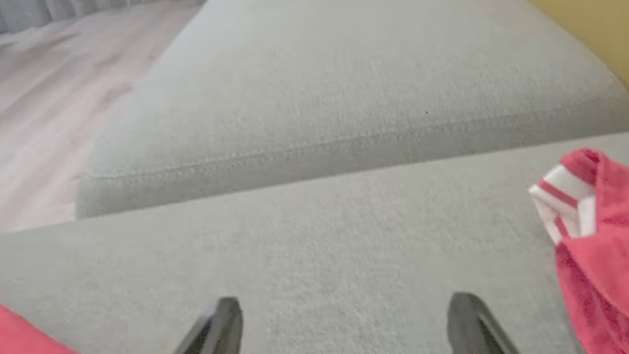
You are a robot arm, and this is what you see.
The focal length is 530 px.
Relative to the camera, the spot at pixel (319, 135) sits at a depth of 489 millimeters.
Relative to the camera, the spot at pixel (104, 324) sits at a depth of 231 millimeters.
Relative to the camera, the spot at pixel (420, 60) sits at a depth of 542 millimeters.
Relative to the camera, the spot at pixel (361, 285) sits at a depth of 224 millimeters.
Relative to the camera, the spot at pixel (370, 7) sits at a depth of 729 millimeters.
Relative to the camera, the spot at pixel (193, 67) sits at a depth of 653 millimeters.
